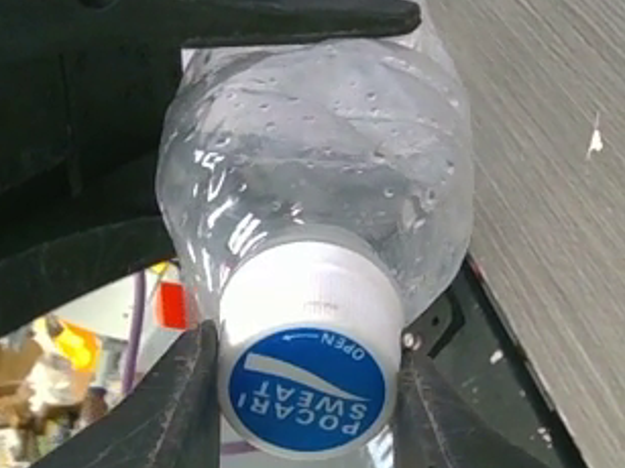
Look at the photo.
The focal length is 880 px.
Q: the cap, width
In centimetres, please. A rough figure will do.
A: 3 cm
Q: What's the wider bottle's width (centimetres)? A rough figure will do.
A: 6 cm
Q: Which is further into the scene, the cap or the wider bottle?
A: The wider bottle
